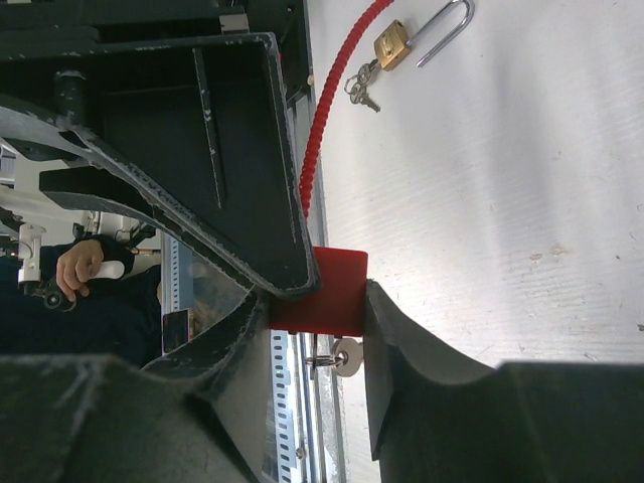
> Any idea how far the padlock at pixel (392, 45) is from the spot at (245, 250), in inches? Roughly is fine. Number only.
10
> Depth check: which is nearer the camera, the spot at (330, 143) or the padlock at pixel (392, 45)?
padlock at pixel (392, 45)
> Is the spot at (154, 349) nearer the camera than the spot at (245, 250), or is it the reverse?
spot at (245, 250)
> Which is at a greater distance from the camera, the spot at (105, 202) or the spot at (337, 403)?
spot at (337, 403)
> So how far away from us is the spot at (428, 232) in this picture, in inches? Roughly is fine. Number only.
11
